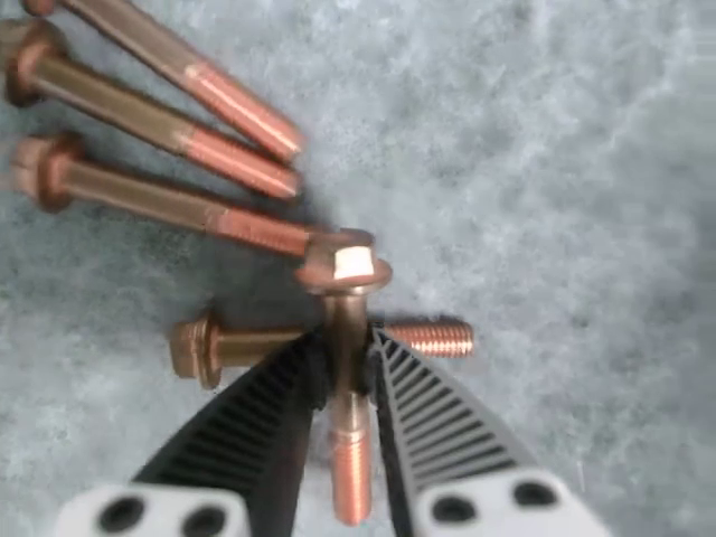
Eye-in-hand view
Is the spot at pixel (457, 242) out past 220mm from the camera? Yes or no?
no
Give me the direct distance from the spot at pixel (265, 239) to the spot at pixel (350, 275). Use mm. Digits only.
34
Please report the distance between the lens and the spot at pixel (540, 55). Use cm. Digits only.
12
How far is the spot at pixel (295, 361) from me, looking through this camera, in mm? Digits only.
112
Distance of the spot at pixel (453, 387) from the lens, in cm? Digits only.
10
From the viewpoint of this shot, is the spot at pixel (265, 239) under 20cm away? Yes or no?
yes
